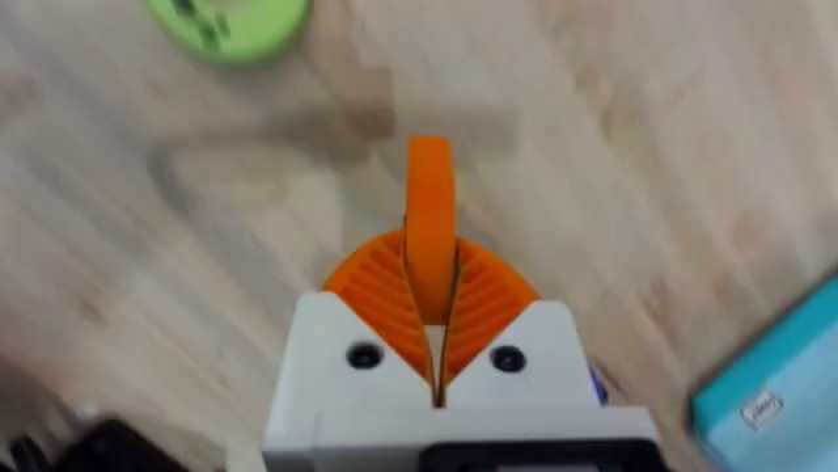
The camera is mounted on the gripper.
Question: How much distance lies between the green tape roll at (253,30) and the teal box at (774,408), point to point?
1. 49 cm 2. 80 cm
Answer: 1

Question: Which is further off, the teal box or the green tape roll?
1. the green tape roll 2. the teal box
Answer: 2

